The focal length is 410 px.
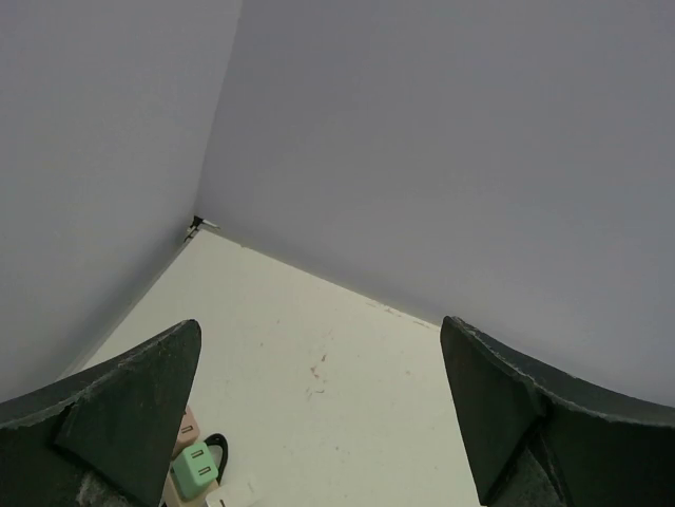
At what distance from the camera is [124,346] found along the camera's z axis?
1.885ft

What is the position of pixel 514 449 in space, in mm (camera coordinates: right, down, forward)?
(38, 43, 92)

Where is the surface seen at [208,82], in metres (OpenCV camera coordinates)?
(-0.217, -0.277, 0.650)

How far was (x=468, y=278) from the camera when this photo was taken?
0.853 metres

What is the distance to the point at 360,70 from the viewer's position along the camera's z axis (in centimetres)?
66.6

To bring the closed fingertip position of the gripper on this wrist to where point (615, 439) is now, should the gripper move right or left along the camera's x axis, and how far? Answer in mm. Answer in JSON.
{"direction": "right", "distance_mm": 48}

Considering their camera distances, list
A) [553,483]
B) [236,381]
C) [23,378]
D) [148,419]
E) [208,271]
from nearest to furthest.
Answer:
[553,483], [148,419], [23,378], [236,381], [208,271]

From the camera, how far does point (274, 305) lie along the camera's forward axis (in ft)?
2.445

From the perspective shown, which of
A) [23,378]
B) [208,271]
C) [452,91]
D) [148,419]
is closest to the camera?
[148,419]

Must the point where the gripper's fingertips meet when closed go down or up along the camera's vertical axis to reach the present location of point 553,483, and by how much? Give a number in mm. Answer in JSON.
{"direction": "down", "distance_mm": 18}

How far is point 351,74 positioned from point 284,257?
0.398 meters

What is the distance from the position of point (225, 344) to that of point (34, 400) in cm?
58.4

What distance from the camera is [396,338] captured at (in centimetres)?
80.2

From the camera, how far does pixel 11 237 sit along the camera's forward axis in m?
0.364

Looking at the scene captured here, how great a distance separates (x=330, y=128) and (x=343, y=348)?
1.275ft

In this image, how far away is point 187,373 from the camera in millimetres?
134

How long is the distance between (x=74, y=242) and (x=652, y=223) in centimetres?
90.6

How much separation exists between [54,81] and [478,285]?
2.513ft

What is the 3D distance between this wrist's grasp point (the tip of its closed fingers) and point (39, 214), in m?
0.377

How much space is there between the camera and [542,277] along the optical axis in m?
0.827

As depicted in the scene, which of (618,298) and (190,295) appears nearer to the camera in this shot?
(190,295)

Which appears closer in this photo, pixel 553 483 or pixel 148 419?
pixel 553 483

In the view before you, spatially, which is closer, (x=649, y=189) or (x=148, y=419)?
(x=148, y=419)

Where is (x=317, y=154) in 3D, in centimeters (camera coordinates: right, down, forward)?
(-4.8, -18.7, 75.5)

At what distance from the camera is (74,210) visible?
0.442 meters

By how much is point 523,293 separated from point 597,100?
1.269 feet

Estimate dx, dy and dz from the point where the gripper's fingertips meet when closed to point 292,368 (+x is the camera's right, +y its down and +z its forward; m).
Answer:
(-0.074, 0.153, 0.507)
